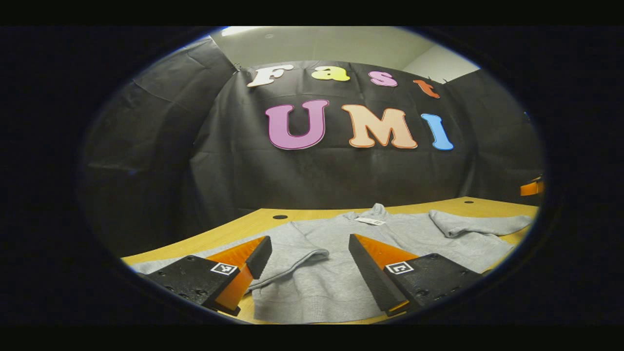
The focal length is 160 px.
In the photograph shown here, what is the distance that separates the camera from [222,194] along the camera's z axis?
0.64 m

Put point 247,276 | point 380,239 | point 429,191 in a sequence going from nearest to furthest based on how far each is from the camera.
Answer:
point 247,276 → point 380,239 → point 429,191

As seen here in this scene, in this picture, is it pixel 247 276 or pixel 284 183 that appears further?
pixel 284 183

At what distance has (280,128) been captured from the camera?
0.66 metres

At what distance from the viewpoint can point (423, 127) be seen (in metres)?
0.60

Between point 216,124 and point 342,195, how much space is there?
753 millimetres

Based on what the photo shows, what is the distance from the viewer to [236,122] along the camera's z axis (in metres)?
0.67

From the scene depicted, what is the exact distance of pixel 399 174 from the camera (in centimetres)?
60.0

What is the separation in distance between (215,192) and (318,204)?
1.597 feet

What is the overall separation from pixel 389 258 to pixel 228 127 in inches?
32.81

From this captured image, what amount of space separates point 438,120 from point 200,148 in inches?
50.05

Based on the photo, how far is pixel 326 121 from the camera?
64.9 centimetres

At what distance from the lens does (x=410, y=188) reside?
0.58 m

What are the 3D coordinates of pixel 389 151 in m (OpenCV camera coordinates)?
(0.342, -0.137, 0.615)

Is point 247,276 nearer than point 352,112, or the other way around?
point 247,276

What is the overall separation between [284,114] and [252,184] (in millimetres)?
395

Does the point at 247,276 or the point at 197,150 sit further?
the point at 197,150

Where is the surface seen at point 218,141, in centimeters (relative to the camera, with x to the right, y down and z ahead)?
(-46.2, -21.2, 65.3)

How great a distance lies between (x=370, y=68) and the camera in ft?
2.15

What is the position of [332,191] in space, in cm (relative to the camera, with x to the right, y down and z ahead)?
(8.7, 5.9, 66.2)

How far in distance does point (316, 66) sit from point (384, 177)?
2.622 feet

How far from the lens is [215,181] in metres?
0.64

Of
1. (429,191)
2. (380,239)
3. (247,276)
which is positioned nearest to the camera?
(247,276)
